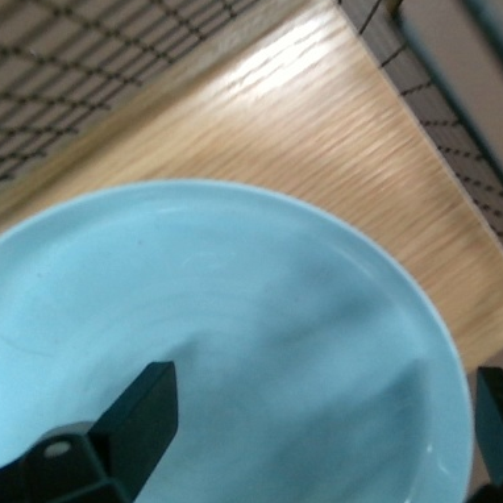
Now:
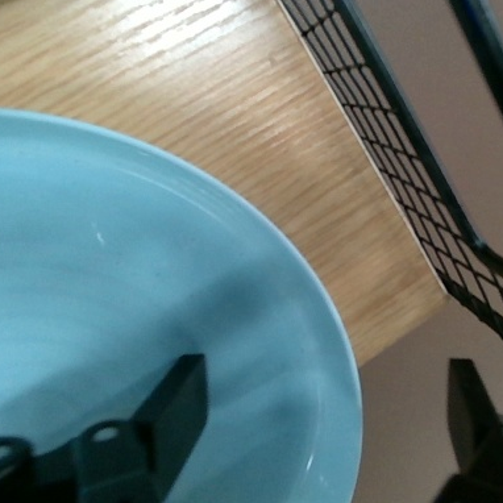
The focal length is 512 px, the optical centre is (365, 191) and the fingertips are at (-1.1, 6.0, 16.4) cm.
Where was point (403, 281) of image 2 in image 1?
[500, 298]
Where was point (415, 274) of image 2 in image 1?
out of view
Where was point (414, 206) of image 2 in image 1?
out of view
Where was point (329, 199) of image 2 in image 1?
[432, 230]
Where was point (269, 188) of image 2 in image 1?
[381, 224]
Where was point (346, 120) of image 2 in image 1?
[442, 162]
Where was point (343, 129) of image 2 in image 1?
[439, 171]
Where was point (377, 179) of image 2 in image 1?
[471, 212]
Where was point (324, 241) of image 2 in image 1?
[430, 266]
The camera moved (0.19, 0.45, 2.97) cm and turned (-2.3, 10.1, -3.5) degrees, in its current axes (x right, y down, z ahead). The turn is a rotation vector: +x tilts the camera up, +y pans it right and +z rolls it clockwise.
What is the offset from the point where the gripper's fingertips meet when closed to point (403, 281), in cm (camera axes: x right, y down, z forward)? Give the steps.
Match in image 1: (500, 298)
Lens distortion: small
Without the rotation = (500, 298) rotated by (2.3, -10.1, 3.5) degrees = (400, 279)
Disparity in x = 400 - 403 = -3 px, too small to triangulate
Depth by eye ≈ 16.9 cm
Right of the camera = (x - centre x) · depth / focal length = (403 - 365) · 16.9 / 512 = 1.3 cm
Down from the camera = (y - centre y) · depth / focal length = (281 - 191) · 16.9 / 512 = 3.0 cm
From the fingertips = (right, down, depth) - fingertips = (1.3, 3.0, 16.9) - (-1.1, 6.0, 16.4) = (2.4, -3.0, 0.5) cm
Between the fingers? no
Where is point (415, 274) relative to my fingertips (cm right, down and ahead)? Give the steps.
Match in image 1: out of view, so can't triangulate
Depth by eye ≈ 17.0 cm
Right of the camera = (x - centre x) · depth / focal length = (415 - 365) · 17.0 / 512 = 1.7 cm
Down from the camera = (y - centre y) · depth / focal length = (274 - 191) · 17.0 / 512 = 2.8 cm
From the fingertips = (right, down, depth) - fingertips = (1.7, 2.8, 17.0) - (-1.1, 6.0, 16.4) = (2.8, -3.2, 0.6) cm
Between the fingers? no
